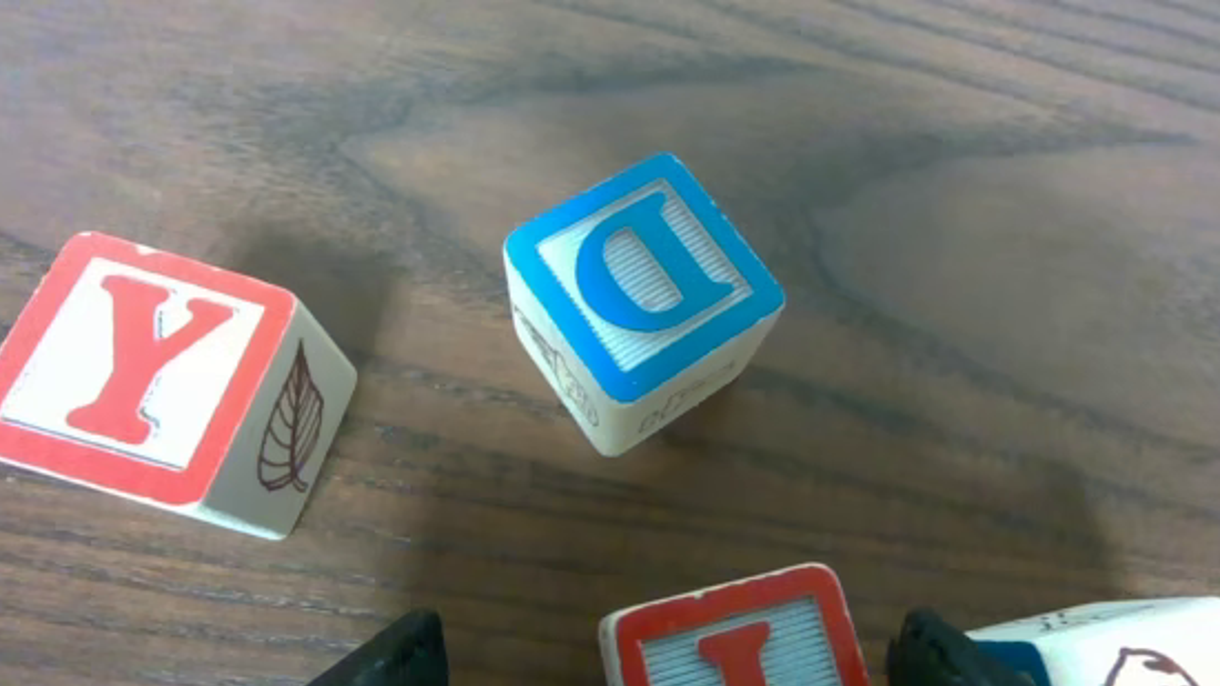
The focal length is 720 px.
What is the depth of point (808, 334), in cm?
13.2
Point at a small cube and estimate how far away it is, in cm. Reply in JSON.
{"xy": [735, 667], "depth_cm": 8.3}
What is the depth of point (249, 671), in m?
0.103
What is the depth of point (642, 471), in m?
0.120
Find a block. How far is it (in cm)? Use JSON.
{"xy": [163, 391], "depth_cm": 8.5}
